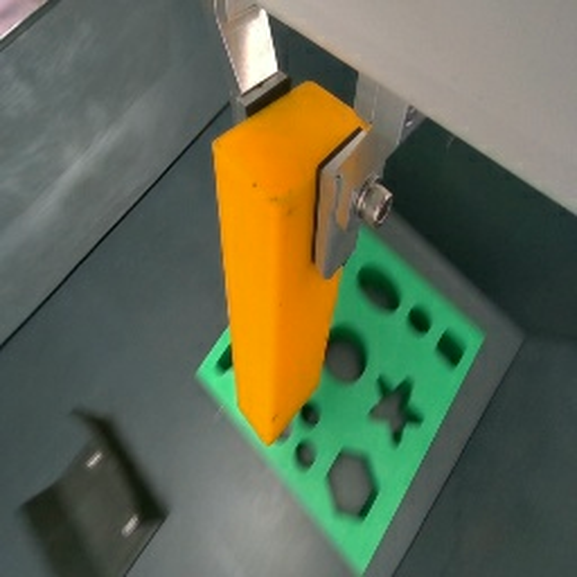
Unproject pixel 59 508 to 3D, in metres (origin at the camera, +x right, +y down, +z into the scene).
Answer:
(-0.256, 0.190, 0.401)

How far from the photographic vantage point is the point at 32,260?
1.561 ft

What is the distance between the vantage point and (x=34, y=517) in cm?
38.4

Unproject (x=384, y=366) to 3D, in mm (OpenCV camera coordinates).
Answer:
(112, 64, 386)

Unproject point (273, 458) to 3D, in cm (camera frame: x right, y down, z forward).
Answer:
(-0.8, 13.3, 36.7)

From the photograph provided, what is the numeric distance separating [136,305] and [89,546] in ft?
0.72

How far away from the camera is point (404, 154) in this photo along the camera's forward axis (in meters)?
0.44

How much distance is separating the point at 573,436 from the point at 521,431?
0.141 feet

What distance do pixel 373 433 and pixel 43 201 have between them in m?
0.48

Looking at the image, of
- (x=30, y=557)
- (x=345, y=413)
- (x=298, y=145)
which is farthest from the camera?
(x=30, y=557)

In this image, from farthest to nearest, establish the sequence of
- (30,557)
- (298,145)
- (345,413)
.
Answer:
(30,557) → (345,413) → (298,145)

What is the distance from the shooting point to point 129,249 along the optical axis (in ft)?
1.67

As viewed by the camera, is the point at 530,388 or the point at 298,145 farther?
the point at 530,388

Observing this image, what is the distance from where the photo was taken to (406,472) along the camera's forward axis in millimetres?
354

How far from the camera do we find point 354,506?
39.1 cm

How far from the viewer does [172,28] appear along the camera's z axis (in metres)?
0.52

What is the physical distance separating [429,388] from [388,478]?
0.276ft

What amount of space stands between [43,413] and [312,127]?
0.48 m

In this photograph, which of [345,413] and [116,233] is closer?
[345,413]

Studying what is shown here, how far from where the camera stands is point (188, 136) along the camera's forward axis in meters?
0.55

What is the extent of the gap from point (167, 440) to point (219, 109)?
384 mm

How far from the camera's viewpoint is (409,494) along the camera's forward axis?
392mm
